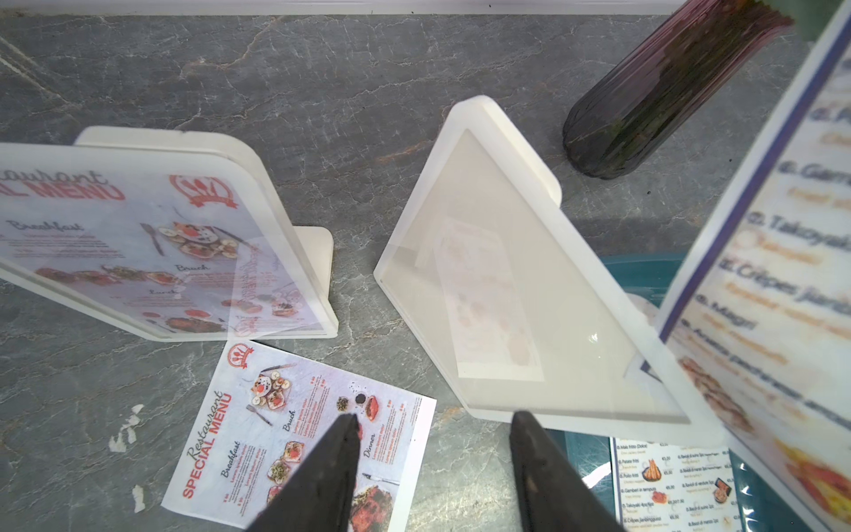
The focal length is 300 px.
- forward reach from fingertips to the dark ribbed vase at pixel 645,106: 26.2 centimetres
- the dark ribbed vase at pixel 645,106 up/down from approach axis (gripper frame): up 8.3 centimetres
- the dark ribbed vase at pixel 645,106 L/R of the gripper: right
